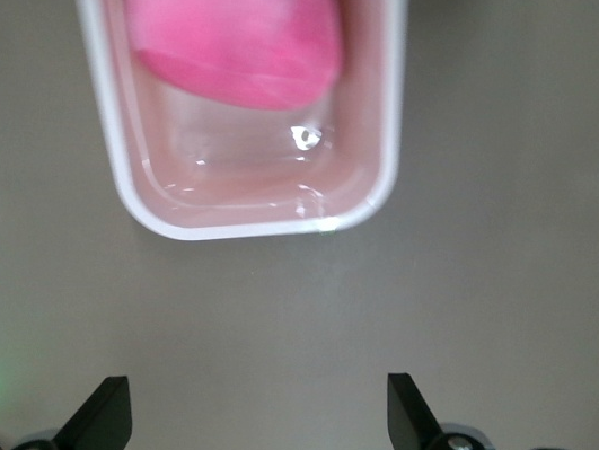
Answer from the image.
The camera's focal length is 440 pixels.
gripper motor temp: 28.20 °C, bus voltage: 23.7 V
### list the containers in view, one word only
Tub

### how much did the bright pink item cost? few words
can't tell from the photo

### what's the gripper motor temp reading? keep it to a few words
28.20 °C

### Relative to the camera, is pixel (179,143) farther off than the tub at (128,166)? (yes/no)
yes

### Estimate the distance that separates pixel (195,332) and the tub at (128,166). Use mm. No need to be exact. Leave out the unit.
298

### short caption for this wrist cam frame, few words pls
Pink object in glossy pink container

